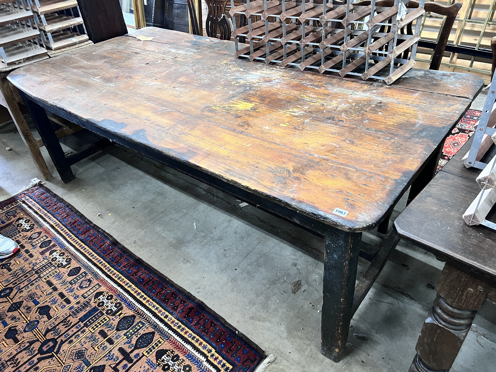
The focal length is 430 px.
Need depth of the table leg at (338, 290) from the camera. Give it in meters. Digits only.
2.17
